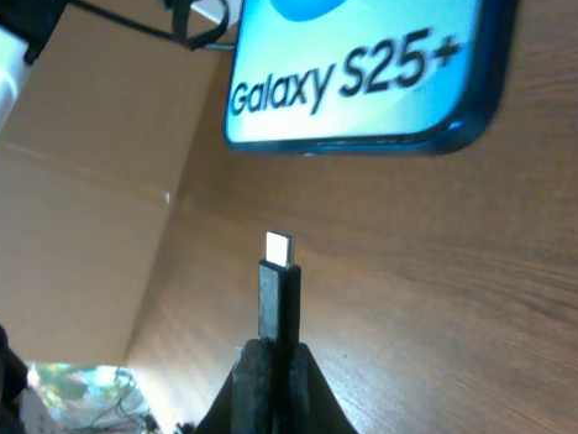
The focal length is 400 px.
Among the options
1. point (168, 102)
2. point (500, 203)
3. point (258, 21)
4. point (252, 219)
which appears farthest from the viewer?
point (168, 102)

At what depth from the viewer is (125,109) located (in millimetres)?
813

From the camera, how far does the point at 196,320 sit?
0.67 meters

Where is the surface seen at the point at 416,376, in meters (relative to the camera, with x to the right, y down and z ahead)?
(0.109, 0.137, 0.345)

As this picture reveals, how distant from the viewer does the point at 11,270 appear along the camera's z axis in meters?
0.76

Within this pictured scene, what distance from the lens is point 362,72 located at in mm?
66

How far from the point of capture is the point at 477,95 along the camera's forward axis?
53 mm

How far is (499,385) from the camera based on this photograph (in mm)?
293

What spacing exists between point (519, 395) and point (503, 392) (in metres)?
0.01

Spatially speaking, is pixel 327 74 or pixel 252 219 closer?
pixel 327 74

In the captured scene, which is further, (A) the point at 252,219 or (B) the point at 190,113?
(B) the point at 190,113

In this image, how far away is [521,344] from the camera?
28.8 centimetres

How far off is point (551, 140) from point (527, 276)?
0.11m

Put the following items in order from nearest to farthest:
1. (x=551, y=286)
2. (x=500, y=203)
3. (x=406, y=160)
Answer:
(x=551, y=286) < (x=500, y=203) < (x=406, y=160)

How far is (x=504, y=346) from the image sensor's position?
29.7 centimetres

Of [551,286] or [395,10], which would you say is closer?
[395,10]

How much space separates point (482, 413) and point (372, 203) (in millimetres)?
219

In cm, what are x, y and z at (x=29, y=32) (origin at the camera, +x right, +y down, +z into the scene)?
(-11.0, -7.8, 16.6)

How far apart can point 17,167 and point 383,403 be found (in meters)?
0.75

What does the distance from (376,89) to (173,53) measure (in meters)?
0.88

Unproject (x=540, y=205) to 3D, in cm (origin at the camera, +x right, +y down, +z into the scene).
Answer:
(19.0, -0.8, 30.4)

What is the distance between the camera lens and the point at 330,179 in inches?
19.76

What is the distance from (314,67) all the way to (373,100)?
18 mm
